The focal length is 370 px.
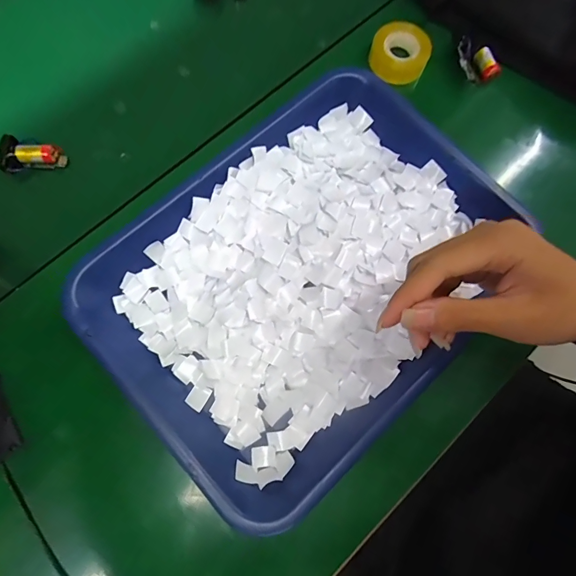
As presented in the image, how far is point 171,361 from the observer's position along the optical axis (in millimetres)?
306

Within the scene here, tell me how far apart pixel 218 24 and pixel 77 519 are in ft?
1.661

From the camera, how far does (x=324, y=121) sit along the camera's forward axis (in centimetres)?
35.2

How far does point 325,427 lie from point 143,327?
0.555 feet

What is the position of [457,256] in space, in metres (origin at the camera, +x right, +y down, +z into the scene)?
(0.093, -0.017, 0.204)

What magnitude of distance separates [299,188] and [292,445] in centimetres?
21.1

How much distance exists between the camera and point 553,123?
413 millimetres

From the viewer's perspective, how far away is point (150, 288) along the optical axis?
1.056ft

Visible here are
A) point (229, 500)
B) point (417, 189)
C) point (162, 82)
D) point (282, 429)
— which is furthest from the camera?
point (162, 82)

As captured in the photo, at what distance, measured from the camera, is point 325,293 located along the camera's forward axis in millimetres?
298

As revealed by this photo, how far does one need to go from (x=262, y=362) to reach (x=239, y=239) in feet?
0.341

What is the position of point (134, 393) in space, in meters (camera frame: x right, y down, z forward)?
(-0.113, 0.077, 0.275)

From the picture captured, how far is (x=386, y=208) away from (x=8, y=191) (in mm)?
343

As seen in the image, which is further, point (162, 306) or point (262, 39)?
point (262, 39)

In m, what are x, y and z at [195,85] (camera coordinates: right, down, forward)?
(-0.094, -0.204, 0.377)

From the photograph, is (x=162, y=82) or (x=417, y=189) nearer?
(x=417, y=189)

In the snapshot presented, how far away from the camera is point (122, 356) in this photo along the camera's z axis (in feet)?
0.948

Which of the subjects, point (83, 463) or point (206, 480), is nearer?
point (206, 480)

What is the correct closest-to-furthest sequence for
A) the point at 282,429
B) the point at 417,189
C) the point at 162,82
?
the point at 282,429 < the point at 417,189 < the point at 162,82

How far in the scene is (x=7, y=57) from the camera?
37.2 cm

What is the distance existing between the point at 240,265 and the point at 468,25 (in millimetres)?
356

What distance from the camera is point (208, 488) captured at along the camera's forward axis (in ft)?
0.852

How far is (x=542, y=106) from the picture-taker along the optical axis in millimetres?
404
